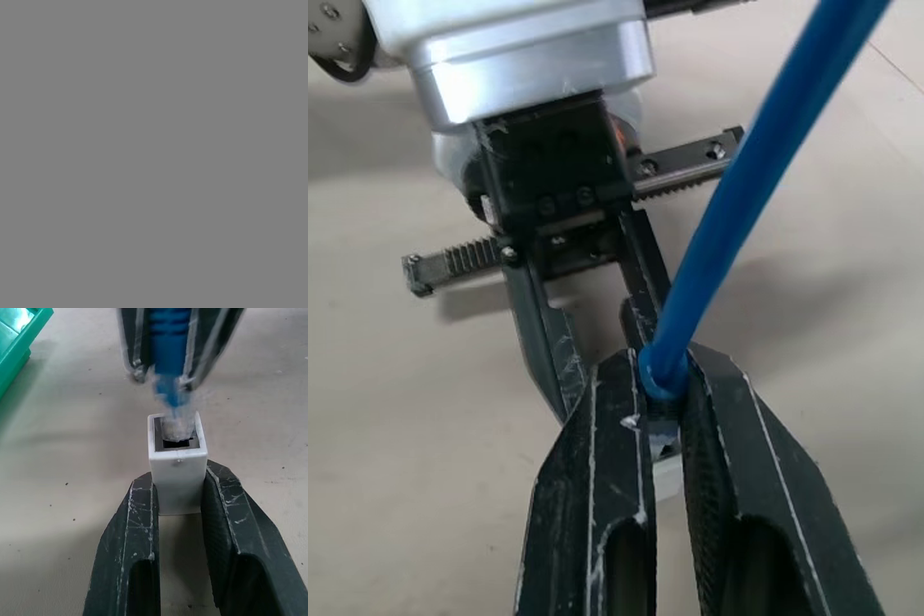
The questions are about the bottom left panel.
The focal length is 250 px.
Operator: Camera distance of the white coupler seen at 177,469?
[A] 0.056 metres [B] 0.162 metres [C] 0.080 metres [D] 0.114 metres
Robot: [C]
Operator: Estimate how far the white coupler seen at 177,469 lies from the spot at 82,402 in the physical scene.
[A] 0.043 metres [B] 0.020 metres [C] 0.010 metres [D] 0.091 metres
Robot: [D]
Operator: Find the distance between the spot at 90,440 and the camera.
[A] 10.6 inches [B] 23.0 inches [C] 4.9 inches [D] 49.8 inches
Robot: [C]
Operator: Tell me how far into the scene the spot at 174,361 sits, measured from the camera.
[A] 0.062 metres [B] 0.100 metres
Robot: [A]
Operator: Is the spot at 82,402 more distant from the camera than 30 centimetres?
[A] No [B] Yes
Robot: [A]
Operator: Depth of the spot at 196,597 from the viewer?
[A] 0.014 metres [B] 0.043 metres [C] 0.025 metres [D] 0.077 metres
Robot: [D]
